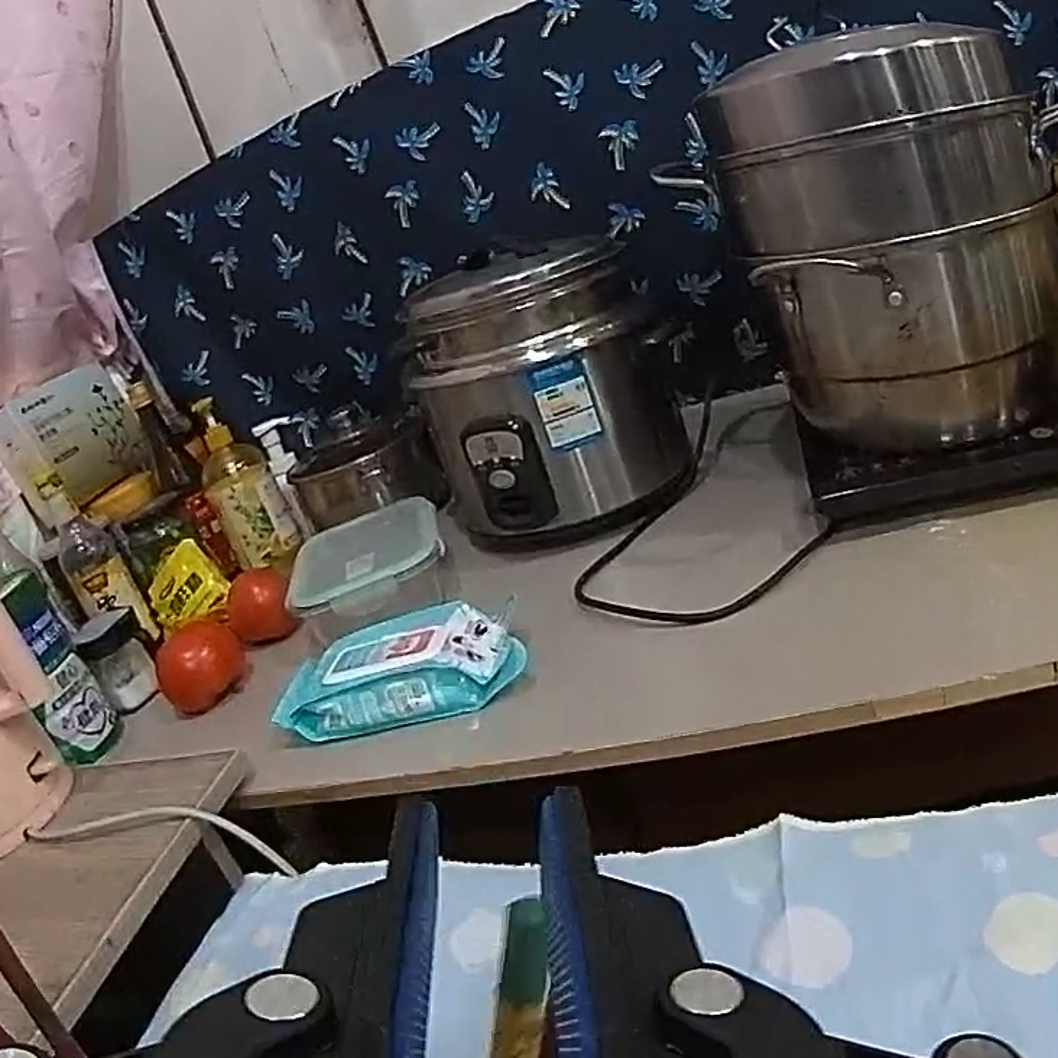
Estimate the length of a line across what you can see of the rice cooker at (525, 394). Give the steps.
Actual size ≈ 23.3 cm
Endpoints: (422, 413), (668, 369)
Apparent size = √((668 - 422)² + (413 - 369)²) = 250 px
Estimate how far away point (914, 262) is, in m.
0.546
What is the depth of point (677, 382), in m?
1.057
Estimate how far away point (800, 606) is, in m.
0.600
